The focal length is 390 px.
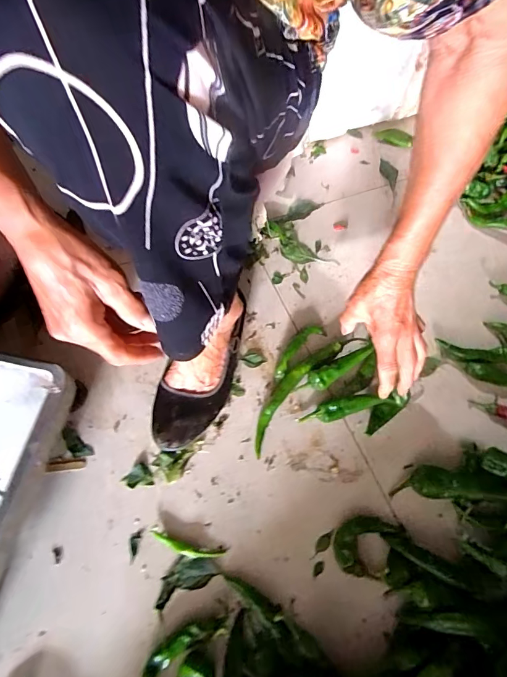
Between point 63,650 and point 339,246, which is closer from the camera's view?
point 63,650

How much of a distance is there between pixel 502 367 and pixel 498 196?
337 millimetres

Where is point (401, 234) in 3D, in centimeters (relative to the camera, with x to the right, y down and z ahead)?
(14.9, -10.5, 38.6)

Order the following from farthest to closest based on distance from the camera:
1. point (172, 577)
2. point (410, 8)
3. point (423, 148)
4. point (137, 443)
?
point (137, 443) > point (172, 577) > point (423, 148) > point (410, 8)

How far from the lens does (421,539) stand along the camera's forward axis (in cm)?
48.0

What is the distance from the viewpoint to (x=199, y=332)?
12.24 inches

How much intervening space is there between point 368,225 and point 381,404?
1.064 feet

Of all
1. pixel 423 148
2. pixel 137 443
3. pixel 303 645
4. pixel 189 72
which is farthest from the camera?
pixel 137 443

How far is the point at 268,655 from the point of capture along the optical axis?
413 millimetres

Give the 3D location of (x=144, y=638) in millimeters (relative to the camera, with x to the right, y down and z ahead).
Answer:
(-116, 317, 426)

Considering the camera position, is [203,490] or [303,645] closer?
[303,645]

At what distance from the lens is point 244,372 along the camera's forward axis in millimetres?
556

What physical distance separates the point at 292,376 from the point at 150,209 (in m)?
0.384

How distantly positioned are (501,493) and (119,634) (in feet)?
1.529

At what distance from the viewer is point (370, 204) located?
0.698 metres

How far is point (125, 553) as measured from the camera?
46.1cm

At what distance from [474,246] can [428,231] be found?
350mm

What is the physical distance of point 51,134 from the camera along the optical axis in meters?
0.155

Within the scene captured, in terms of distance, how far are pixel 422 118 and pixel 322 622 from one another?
1.757ft

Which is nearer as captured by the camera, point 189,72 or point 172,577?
point 189,72

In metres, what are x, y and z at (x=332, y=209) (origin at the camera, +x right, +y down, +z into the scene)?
(0.142, -0.233, 0.689)

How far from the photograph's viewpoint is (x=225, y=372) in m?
0.516

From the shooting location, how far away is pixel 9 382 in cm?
43.4
